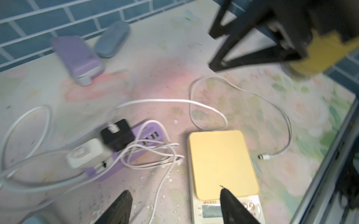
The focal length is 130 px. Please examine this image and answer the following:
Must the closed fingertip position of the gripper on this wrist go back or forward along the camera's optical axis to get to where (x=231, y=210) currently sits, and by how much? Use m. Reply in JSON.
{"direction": "back", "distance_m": 0.022}

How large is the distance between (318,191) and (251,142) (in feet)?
0.558

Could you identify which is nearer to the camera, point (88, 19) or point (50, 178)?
point (50, 178)

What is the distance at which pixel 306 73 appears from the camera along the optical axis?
384mm

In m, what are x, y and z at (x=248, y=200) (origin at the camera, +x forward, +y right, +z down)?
(0.239, 0.140, 0.144)

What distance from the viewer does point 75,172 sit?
0.250 metres

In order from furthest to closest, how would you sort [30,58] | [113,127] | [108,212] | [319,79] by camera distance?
[319,79], [30,58], [113,127], [108,212]

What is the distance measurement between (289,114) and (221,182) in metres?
0.299

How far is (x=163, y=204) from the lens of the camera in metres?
0.243

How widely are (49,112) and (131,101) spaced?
0.187 meters

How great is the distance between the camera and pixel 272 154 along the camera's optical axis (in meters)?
0.309

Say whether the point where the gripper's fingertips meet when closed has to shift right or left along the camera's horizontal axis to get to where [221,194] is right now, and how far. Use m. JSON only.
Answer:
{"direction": "right", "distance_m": 0.032}

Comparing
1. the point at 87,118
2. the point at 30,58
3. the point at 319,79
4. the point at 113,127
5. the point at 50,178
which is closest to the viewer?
the point at 113,127

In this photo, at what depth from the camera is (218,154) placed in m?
0.259

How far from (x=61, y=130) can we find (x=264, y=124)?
50.2 cm

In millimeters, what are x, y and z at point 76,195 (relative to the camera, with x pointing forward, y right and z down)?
(235, -185, 133)

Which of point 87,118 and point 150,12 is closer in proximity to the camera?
point 87,118

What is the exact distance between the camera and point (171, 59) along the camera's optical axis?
40.4 centimetres

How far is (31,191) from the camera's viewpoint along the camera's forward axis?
0.231m

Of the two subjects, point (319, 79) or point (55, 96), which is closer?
point (55, 96)

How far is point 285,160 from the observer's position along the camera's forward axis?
1.004 feet

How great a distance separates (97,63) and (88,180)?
0.851ft

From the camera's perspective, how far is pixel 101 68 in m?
0.337

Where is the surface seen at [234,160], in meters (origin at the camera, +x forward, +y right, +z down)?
(0.259, 0.120, 0.078)

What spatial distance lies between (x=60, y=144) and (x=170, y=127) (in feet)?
0.777

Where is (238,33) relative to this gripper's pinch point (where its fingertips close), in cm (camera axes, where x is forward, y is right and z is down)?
(2.8, 6.2, -13.0)

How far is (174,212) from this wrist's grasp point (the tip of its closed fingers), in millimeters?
185
